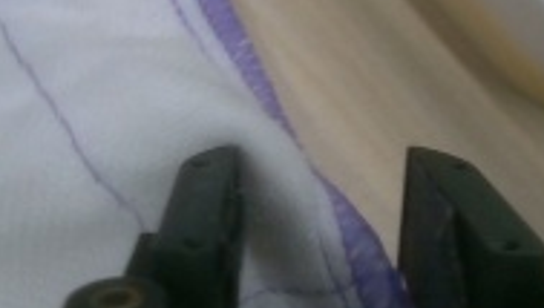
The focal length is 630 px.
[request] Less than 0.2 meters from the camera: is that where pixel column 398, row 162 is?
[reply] yes
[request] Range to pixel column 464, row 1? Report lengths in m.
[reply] 0.133 meters
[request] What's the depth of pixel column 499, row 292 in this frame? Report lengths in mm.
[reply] 71 millimeters
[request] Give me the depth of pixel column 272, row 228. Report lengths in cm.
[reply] 9.5 centimeters
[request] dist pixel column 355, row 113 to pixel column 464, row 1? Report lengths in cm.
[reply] 3.3 centimeters
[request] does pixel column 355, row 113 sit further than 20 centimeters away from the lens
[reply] no
